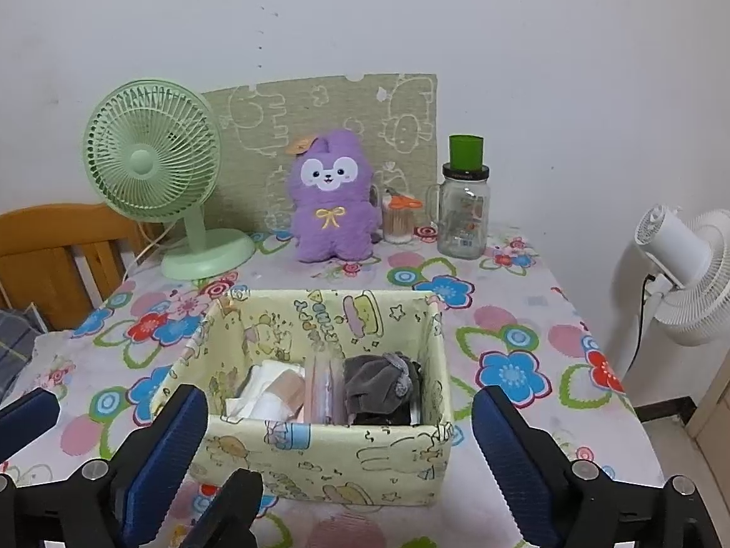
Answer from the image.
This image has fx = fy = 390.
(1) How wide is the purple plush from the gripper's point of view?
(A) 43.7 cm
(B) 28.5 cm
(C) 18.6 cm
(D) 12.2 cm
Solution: (D)
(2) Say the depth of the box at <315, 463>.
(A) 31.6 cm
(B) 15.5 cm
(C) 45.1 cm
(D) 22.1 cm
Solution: (D)
